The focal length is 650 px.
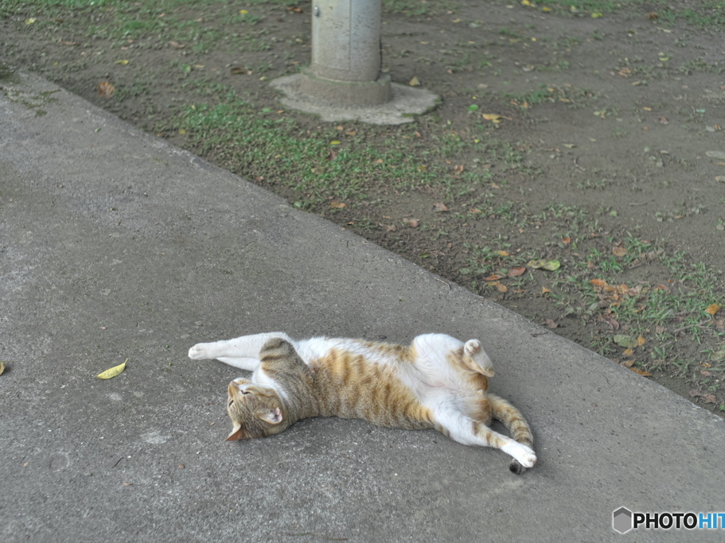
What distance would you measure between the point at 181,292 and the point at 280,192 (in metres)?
1.52

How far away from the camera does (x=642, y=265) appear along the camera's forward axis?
441 centimetres

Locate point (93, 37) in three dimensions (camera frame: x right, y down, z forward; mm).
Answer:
(-2968, -2580, 7136)

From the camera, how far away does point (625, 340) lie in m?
3.80

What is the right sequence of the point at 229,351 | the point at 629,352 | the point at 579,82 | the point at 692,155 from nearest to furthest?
the point at 229,351 → the point at 629,352 → the point at 692,155 → the point at 579,82

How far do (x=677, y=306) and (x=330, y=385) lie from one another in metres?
2.33

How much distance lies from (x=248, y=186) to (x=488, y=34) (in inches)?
193

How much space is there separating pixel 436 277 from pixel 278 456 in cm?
163

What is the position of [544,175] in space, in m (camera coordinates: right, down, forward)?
(1.50, -0.79, 5.43)

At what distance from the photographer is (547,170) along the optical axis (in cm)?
550

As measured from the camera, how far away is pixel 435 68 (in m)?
7.22

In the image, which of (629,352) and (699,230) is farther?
(699,230)

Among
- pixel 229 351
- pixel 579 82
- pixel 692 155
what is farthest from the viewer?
pixel 579 82

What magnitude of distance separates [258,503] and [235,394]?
50 cm

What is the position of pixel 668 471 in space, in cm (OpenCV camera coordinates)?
(129, 85, 281)

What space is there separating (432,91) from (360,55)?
95 centimetres

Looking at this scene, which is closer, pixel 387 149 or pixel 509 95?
pixel 387 149

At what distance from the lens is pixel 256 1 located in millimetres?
8380

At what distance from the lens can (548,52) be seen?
8062 millimetres

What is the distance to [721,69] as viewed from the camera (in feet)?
26.7

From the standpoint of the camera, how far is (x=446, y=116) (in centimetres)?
622

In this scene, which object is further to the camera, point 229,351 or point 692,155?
point 692,155

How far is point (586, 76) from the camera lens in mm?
7483
